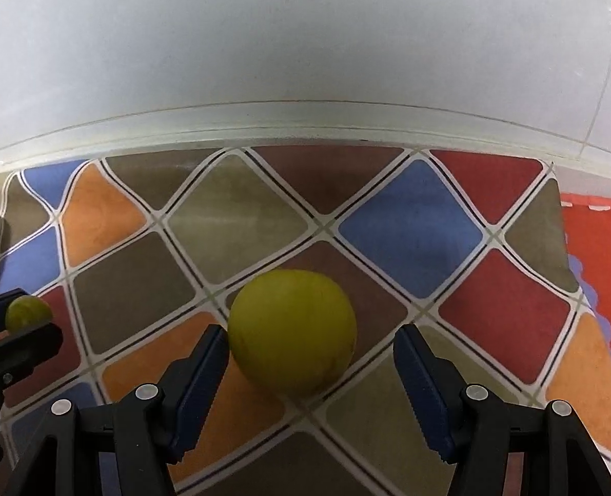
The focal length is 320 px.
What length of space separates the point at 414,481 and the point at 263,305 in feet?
0.308

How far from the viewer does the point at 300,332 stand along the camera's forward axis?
0.103m

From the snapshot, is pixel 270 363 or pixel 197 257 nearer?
pixel 270 363

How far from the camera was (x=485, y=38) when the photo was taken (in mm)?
140

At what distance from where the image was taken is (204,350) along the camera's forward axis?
9.7 centimetres

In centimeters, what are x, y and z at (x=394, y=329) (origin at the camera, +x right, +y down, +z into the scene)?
(4.3, 3.9, 14.5)

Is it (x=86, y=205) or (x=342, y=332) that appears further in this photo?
(x=86, y=205)

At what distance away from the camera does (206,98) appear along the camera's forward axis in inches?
7.27

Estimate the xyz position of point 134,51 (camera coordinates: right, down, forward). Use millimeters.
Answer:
(-113, -129, 155)

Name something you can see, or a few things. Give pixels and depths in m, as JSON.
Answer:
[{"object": "larger yellow-green fruit", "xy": [292, 334], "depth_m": 0.103}]

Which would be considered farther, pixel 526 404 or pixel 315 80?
pixel 315 80

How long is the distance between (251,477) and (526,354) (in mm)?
143

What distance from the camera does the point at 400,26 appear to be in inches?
5.71

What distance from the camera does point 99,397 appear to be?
117 mm

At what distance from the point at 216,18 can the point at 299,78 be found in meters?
0.065

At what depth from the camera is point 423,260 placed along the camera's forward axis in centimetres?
17.1

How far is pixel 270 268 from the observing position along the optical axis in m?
0.171

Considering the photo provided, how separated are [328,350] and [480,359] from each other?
8.4 cm
